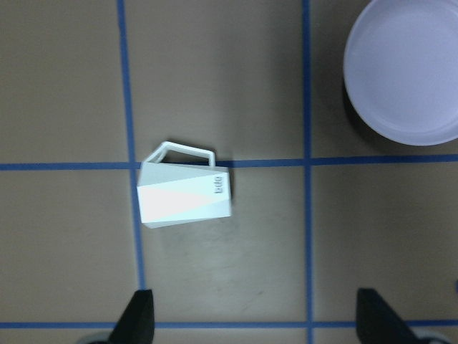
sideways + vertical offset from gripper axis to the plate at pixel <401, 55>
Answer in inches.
right: 8 inches / up: 7 inches

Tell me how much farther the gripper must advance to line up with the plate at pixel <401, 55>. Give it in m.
0.28 meters

